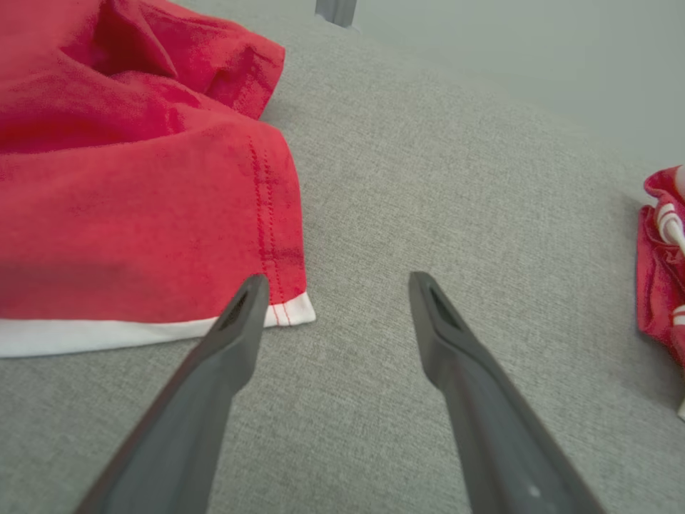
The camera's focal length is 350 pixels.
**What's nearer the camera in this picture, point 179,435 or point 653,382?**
point 179,435

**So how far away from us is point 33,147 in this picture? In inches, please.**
4.6

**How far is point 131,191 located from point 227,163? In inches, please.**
1.4

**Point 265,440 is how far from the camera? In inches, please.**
5.2

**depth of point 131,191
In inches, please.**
4.7

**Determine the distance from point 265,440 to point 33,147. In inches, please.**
5.4

